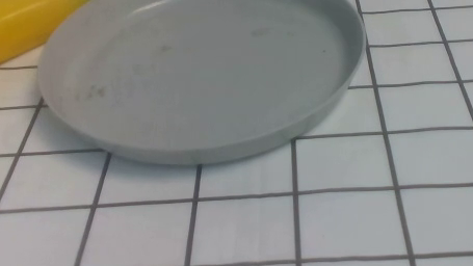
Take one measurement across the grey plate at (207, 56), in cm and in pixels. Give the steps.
True size ~ 18.8 cm
Opposite edges: (36, 81), (364, 49)
Size in pixels = sqrt((364 - 36)**2 + (81 - 49)**2) = 330 px
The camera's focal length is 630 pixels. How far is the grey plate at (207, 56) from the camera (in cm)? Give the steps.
Distance from the camera = focal length * true size / size in pixels = 630 * 18.8 / 330 = 35.9 cm
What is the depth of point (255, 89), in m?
0.365
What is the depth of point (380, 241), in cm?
27.9
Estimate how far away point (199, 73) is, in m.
0.381
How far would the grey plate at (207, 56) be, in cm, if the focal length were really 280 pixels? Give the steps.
Distance from the camera = focal length * true size / size in pixels = 280 * 18.8 / 330 = 16.0 cm
